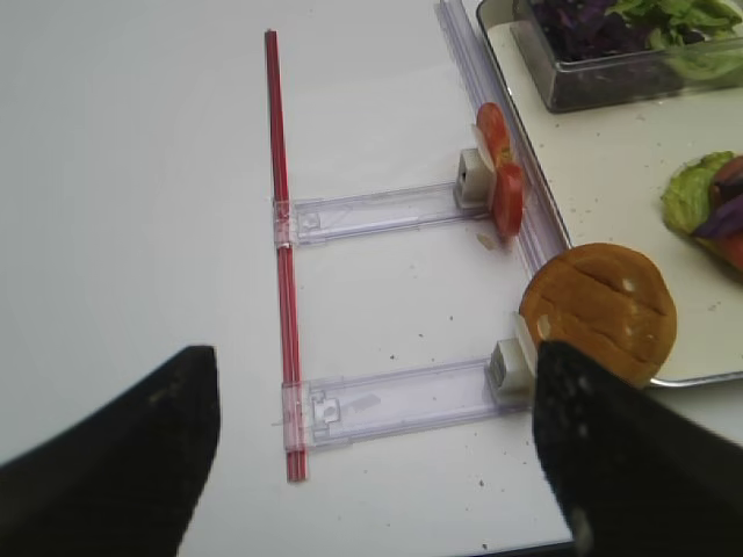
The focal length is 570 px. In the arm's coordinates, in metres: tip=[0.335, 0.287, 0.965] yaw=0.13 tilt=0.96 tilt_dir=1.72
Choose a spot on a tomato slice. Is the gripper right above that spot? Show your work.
Tomato slice: at (506, 208)
Going straight down, the gripper lands at: (382, 529)
Error right in the image ≈ 0.080 m
Error up in the image ≈ 0.170 m
Image right, in the arm's axes = (cos(yaw), sin(yaw)) = (cos(0.13), sin(0.13)) = (0.992, 0.130)
Image up, in the arm's axes = (-sin(yaw), cos(yaw)) = (-0.130, 0.992)
Move = error right × image right + error up × image up = 0.080 × (0.992, 0.130) + 0.170 × (-0.130, 0.992) = (0.057, 0.179) m
Target = tip + move = (0.335, 0.287) + (0.057, 0.179) = (0.392, 0.466) m
Distance to move = √(0.057² + 0.179²) = 0.188 m
Lined up (within 0.02 m)? 0.188 ≥ 0.02, so no
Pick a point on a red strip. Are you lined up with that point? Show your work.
Red strip: at (287, 290)
Going straight down, the gripper lands at: (382, 529)
Error right in the image ≈ -0.061 m
Error up in the image ≈ 0.144 m
Image right, in the arm's axes = (cos(yaw), sin(yaw)) = (cos(0.13), sin(0.13)) = (0.992, 0.130)
Image up, in the arm's axes = (-sin(yaw), cos(yaw)) = (-0.130, 0.992)
Move = error right × image right + error up × image up = -0.061 × (0.992, 0.130) + 0.144 × (-0.130, 0.992) = (-0.079, 0.135) m
Target = tip + move = (0.335, 0.287) + (-0.079, 0.135) = (0.256, 0.422) m
Distance to move = √((-0.079)² + 0.135²) = 0.156 m
Lined up (within 0.02 m)? 0.156 ≥ 0.02, so no
